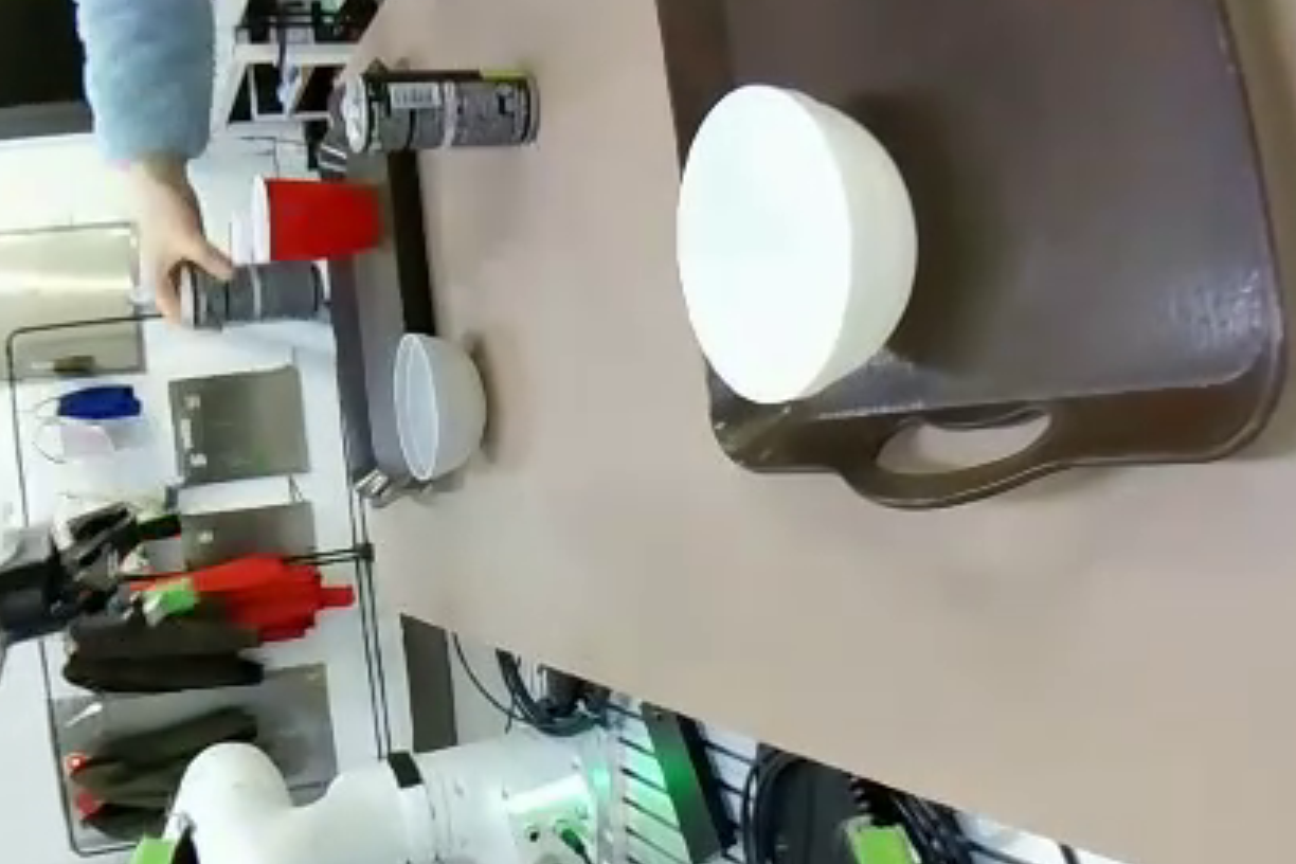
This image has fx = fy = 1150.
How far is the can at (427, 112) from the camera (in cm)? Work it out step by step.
True size ≈ 12.4 cm
Opposite edges: (341, 112), (538, 112)
Size in the image = 538 - 341 = 197 px
Distance from the camera = focal length · true size / size in the image = 1150 · 12.4 / 197 = 72.4 cm
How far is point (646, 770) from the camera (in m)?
1.02
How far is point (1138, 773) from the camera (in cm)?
32.3
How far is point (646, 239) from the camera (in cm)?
58.7
